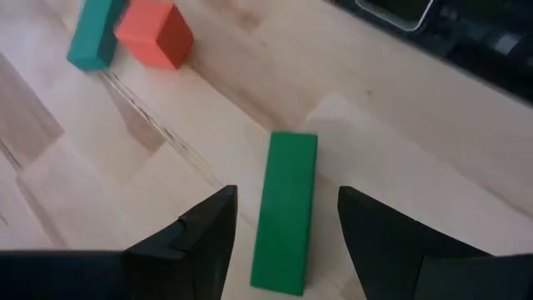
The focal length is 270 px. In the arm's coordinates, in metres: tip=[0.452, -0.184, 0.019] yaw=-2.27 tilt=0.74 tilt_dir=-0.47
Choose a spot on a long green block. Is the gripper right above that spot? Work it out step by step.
Long green block: at (284, 212)
Spot straight below the gripper: (297, 205)
Offset right in the image ~ -0.006 m
Offset up in the image ~ -0.002 m
Image right, in the arm's axes = (cos(yaw), sin(yaw)) = (cos(-2.27), sin(-2.27)) = (-0.644, -0.765)
Image up, in the arm's axes = (-sin(yaw), cos(yaw)) = (0.765, -0.644)
Move = offset right * image right + offset up * image up = -0.006 * (-0.644, -0.765) + (-0.002) * (0.765, -0.644) = (0.002, 0.006) m
New position = tip + move = (0.452, -0.184) + (0.002, 0.006) = (0.454, -0.178) m
Distance to move = sqrt(0.002**2 + 0.006**2) = 0.006 m
Lined up (within 0.02 m)? 0.006 < 0.02, so yes
